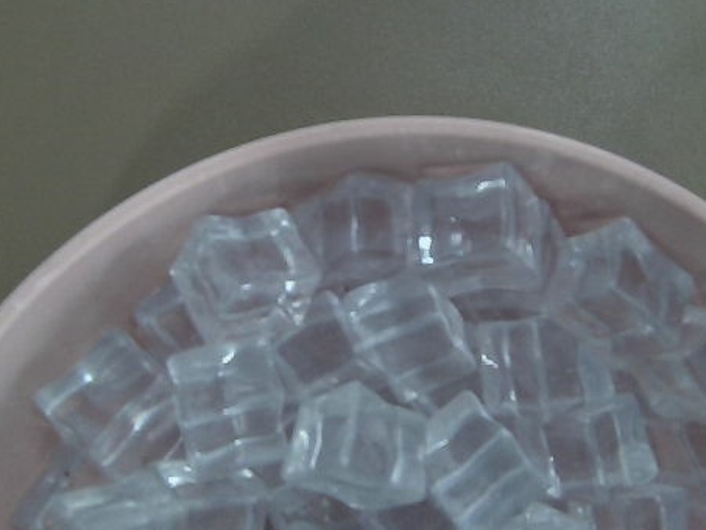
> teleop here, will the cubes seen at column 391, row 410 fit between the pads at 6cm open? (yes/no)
Yes.
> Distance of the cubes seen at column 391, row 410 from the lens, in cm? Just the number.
16.3
